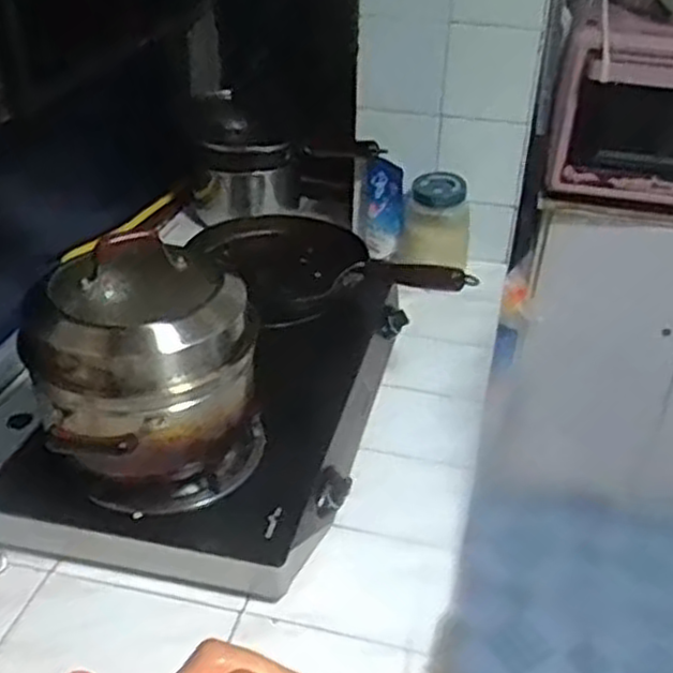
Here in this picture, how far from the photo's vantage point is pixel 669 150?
1642 mm

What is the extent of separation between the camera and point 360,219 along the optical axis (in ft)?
4.839

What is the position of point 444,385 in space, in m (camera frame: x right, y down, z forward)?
(0.156, 0.071, 1.145)

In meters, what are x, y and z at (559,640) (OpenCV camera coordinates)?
(0.470, 0.638, 1.613)

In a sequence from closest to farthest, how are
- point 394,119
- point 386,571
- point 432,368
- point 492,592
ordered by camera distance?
point 386,571, point 432,368, point 394,119, point 492,592

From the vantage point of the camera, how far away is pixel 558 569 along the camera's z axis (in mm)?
1778

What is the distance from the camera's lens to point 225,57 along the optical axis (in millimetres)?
1464

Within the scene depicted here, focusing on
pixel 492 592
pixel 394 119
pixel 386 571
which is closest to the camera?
pixel 386 571

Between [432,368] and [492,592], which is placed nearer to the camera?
[432,368]

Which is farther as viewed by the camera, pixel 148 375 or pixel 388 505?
pixel 388 505

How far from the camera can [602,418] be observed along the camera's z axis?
1.865 metres

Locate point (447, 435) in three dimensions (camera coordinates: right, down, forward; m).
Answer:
(0.152, 0.136, 1.074)

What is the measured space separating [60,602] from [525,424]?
1269mm

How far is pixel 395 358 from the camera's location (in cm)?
124.1

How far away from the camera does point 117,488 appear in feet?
2.886

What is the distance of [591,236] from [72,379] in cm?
113.8

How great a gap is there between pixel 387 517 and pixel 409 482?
0.195 feet

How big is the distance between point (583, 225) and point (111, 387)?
42.69 inches

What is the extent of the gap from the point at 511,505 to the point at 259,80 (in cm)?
109.4

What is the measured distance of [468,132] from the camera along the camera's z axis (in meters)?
1.368

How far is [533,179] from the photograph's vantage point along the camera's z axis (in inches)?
60.09

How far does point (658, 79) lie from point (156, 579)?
1324mm
